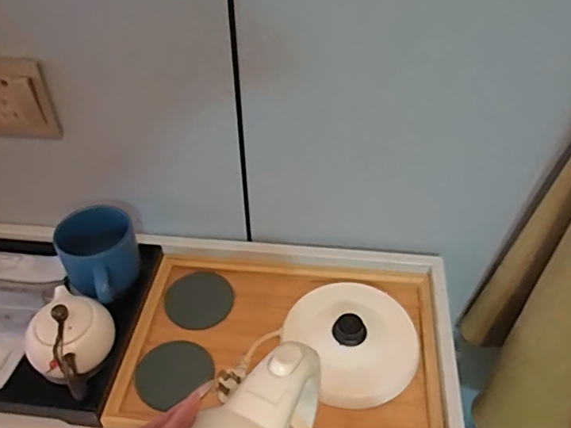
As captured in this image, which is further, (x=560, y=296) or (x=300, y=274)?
(x=300, y=274)

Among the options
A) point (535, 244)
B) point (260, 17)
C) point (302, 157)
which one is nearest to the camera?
point (260, 17)

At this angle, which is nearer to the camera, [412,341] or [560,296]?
[560,296]

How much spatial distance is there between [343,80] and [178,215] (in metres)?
0.264

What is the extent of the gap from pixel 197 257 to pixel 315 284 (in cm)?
15.3

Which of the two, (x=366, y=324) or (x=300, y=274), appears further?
(x=300, y=274)

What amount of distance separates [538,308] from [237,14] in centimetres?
42.5

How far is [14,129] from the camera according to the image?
59.9 centimetres

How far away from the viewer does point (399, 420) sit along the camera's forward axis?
1.742ft

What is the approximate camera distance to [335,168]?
2.157 ft

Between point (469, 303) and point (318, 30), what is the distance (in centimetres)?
40.4

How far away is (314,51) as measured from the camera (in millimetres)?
562

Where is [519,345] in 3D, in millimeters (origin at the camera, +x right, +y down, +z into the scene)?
(256, 144, 582)

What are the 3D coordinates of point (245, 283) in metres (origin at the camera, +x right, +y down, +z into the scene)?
(-0.050, 0.086, 0.662)

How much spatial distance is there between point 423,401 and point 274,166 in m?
0.309

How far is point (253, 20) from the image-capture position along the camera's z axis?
512 millimetres

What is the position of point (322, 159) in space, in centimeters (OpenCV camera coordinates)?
(4.5, -6.7, 65.0)

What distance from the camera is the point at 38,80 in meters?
0.546

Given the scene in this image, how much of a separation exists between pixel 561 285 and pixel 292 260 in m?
0.300

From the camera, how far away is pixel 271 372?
1.227ft

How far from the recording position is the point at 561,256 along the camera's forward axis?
515mm

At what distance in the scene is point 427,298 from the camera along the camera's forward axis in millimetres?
626

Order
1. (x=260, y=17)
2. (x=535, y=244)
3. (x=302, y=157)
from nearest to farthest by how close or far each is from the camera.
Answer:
(x=260, y=17) → (x=535, y=244) → (x=302, y=157)
